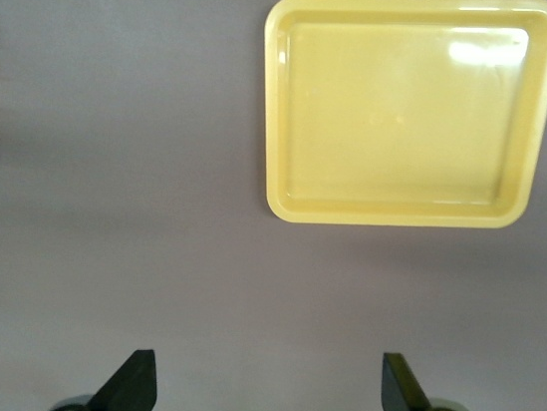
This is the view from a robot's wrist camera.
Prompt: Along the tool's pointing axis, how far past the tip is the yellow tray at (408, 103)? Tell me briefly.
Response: It's 33.5 cm.

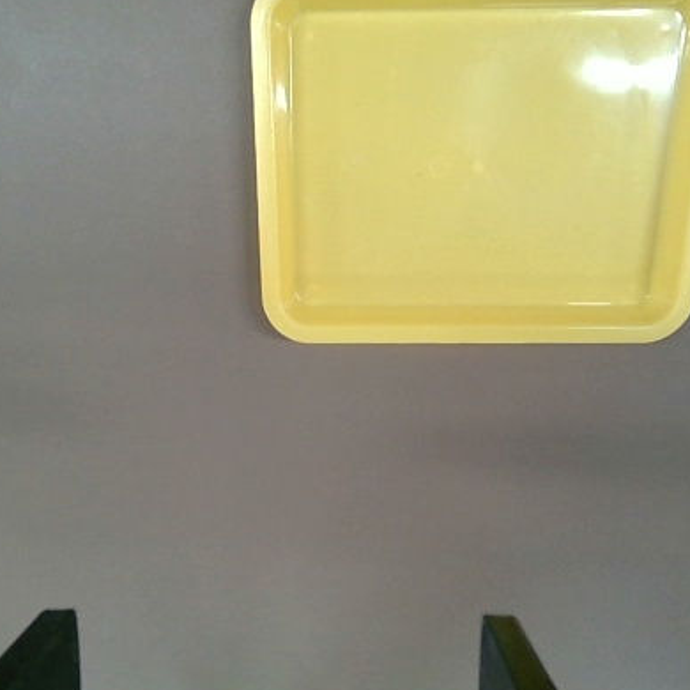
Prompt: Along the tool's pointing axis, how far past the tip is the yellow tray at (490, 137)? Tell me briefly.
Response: It's 37.4 cm.

